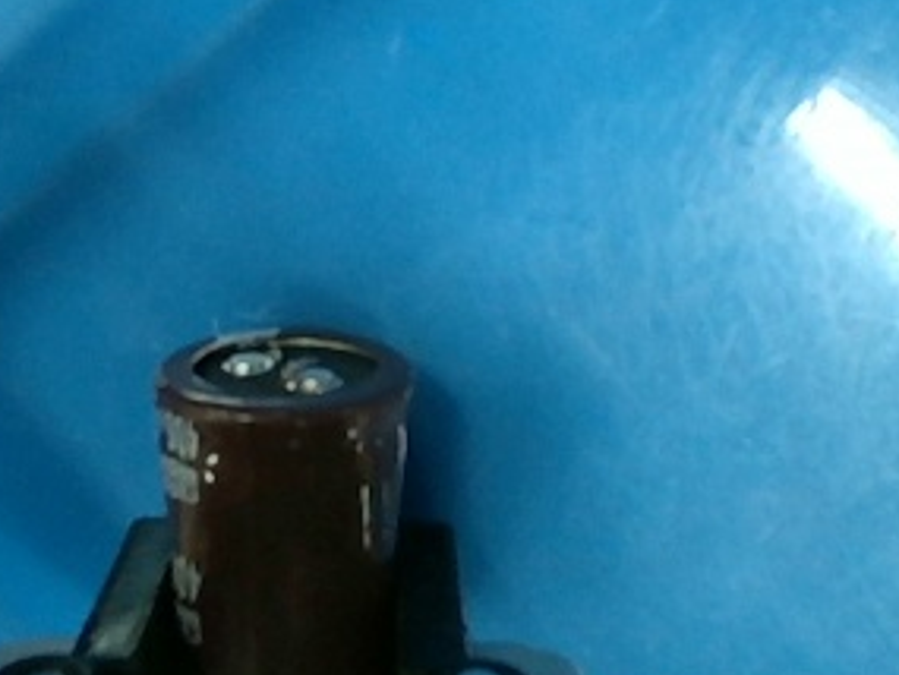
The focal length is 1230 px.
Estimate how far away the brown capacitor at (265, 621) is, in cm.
13.4
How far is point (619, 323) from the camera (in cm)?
15.2
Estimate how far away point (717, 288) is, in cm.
15.0
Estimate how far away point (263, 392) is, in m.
0.13
